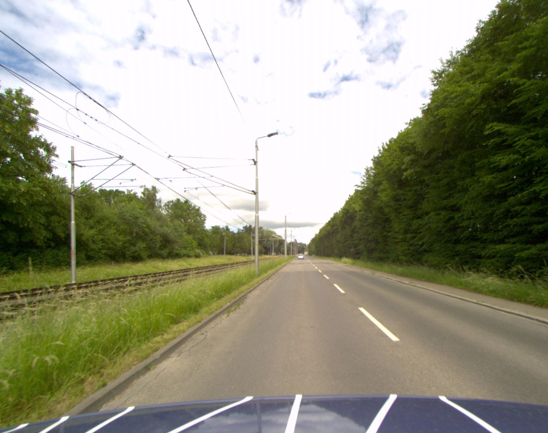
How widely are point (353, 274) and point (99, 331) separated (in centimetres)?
1939

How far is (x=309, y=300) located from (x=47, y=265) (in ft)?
80.1

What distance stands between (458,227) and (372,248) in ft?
66.5

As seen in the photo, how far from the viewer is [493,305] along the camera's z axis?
8.29 metres

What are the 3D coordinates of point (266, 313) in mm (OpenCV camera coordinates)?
(-190, 2791, 7757)

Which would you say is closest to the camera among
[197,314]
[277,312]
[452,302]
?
[197,314]

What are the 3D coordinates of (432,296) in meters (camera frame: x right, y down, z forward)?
(6.36, 3.14, 10.27)

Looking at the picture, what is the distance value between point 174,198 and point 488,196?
68.4 metres

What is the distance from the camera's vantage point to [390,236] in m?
30.1

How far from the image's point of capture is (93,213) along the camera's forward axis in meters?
31.7

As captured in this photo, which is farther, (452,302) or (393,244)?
(393,244)

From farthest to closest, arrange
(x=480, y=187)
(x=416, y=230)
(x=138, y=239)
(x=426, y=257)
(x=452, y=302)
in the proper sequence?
1. (x=138, y=239)
2. (x=416, y=230)
3. (x=426, y=257)
4. (x=480, y=187)
5. (x=452, y=302)

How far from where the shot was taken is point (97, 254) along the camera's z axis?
30610mm

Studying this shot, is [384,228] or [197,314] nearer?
[197,314]

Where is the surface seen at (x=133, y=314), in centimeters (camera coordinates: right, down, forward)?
(-257, 184, 526)

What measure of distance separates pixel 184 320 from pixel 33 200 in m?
19.9

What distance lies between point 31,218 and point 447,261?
90.8 ft

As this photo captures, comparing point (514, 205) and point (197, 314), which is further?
point (514, 205)

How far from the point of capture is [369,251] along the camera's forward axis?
39.1 meters

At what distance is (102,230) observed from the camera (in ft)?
104

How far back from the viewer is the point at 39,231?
22.0 metres

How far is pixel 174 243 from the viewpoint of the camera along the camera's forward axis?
5487 centimetres

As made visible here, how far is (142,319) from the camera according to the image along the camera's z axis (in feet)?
16.7
